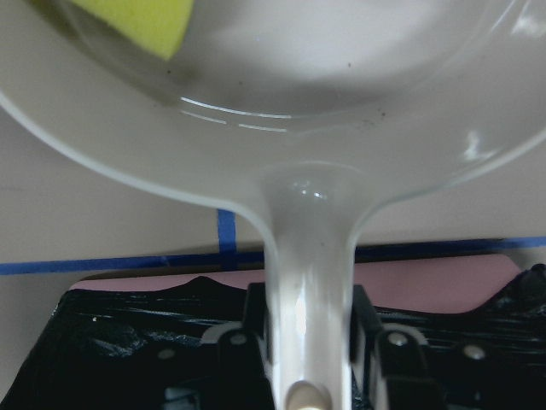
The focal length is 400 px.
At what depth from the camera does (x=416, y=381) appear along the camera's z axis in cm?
9.1

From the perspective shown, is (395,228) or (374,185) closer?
(374,185)

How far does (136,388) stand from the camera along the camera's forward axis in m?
0.09

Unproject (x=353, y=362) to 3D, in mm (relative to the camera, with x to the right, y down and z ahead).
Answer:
(25, 53, 134)

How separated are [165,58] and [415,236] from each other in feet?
0.60

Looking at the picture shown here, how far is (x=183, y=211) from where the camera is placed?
23.4 centimetres

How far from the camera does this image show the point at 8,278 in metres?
0.25

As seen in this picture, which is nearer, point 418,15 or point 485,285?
point 418,15

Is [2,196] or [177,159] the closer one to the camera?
[177,159]

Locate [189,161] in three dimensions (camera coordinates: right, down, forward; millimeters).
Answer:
(-36, -17, 159)

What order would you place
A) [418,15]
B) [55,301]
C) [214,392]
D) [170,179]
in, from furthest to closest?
[55,301]
[418,15]
[170,179]
[214,392]

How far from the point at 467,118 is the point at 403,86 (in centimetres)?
3.2

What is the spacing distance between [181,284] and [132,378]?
15.2cm

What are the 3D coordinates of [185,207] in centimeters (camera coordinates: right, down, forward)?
(-5.5, 0.2, 23.2)

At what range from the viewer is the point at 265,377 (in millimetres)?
95

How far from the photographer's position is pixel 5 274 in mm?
247

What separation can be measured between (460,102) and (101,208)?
0.19m

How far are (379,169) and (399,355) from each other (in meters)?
0.08

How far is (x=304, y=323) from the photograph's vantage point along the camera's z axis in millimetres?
143

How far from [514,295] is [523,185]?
6.8 centimetres

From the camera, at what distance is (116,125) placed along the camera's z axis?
0.15 metres

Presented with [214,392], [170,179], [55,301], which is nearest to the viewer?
[214,392]

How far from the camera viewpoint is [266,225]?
151mm
